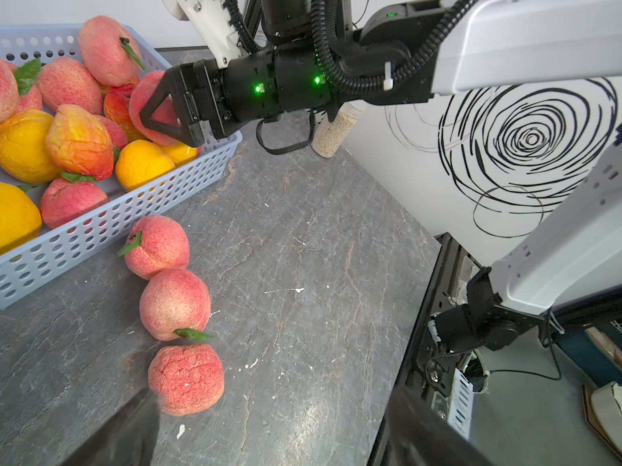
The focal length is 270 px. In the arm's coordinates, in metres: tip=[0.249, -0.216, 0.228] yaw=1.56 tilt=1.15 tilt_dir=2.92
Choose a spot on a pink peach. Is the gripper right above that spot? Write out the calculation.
Pink peach: at (138, 99)
Going straight down, the gripper lands at: (174, 435)
Gap right in the picture ≈ -0.115 m
Gap up in the picture ≈ 0.292 m
Picture right, in the arm's axes = (cos(yaw), sin(yaw)) = (cos(1.56), sin(1.56)) = (0.011, 1.000)
Picture up, in the arm's axes = (-sin(yaw), cos(yaw)) = (-1.000, 0.011)
Move = gap right · picture right + gap up · picture up = -0.115 · (0.011, 1.000) + 0.292 · (-1.000, 0.011) = (-0.293, -0.112) m
Goal = tip + move = (0.249, -0.216) + (-0.293, -0.112) = (-0.044, -0.328) m
Length of the move = √((-0.293)² + (-0.112)²) = 0.314 m
Lined up (within 0.02 m)? 0.314 ≥ 0.02, so no
